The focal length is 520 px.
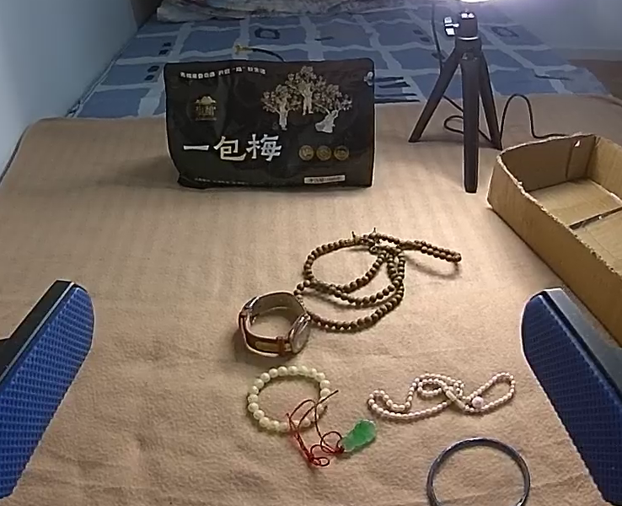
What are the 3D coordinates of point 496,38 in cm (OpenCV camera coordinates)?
(43.7, -47.9, 107.3)

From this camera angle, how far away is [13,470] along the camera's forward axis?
0.077 meters

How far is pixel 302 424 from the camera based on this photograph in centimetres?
35.9

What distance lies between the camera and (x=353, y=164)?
57.0cm

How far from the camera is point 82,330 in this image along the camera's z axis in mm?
107

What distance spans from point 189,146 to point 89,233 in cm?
14.9

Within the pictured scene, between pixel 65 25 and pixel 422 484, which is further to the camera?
pixel 65 25

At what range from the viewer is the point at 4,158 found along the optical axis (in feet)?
2.018

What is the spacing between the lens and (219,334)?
425 mm

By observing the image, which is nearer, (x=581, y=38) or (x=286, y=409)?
(x=286, y=409)

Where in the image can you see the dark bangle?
[478,479]

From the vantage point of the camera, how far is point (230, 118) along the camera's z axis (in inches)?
21.70

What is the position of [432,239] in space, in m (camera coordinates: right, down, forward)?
(0.122, -0.011, 0.515)

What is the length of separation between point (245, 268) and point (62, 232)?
0.692 ft

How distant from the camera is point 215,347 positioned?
41.4 cm

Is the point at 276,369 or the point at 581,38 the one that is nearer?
the point at 276,369

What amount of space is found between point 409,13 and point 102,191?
965 millimetres

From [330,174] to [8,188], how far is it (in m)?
0.406
